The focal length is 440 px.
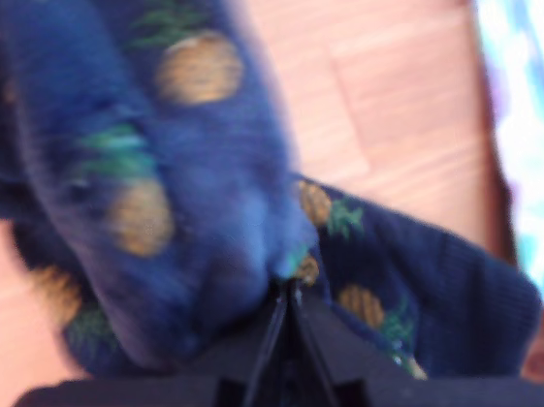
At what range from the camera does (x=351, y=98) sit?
154 mm

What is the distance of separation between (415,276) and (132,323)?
0.084 metres

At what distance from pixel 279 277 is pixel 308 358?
0.025 m

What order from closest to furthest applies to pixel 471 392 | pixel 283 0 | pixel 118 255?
pixel 471 392 → pixel 118 255 → pixel 283 0

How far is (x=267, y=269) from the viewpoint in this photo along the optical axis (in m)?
0.109

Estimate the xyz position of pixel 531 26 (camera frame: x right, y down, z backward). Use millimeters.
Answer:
(97, -66, -163)

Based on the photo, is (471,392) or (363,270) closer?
(471,392)

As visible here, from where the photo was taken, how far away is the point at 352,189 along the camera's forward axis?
5.88 inches

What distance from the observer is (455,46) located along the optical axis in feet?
0.539

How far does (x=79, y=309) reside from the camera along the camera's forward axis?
121 millimetres

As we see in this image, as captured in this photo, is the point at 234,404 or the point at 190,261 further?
the point at 190,261

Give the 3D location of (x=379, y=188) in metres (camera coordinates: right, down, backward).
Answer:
(0.037, -0.005, -0.151)

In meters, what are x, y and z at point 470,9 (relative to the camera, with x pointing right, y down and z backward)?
(0.076, -0.074, -0.167)

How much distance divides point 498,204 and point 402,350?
6.7 cm

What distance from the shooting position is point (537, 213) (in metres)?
0.158

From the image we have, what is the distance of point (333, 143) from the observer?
0.150 metres

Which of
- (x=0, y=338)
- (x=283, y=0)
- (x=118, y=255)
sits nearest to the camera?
(x=118, y=255)

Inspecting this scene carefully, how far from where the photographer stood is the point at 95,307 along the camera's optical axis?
0.120 meters

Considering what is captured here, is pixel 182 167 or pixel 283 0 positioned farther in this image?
pixel 283 0

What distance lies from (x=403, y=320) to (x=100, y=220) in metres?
0.091

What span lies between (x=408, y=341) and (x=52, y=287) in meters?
0.103

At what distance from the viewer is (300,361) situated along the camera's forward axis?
0.355ft

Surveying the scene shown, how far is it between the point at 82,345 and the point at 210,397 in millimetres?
78
